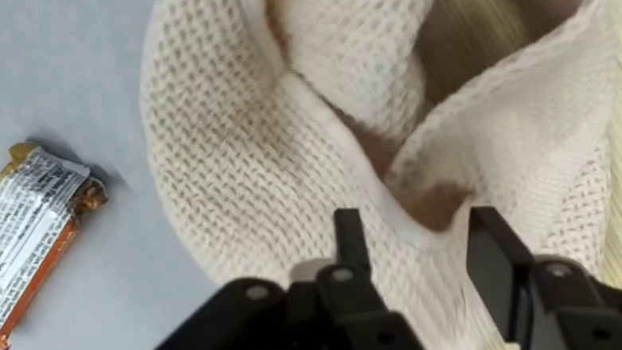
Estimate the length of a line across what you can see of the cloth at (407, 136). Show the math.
Physical size ≈ 18.0 cm
Endpoints: (146, 136), (606, 136)
Apparent size = 606 − 146 = 460 px
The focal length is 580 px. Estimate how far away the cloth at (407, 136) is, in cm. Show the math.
Distance = focal length × physical size / apparent size = 580 × 18.0 / 460 = 22.7 cm
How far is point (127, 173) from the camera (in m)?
0.277
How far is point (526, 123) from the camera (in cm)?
21.4
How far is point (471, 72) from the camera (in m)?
0.238
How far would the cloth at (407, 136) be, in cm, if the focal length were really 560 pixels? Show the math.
Distance = focal length × physical size / apparent size = 560 × 18.0 / 460 = 21.9 cm
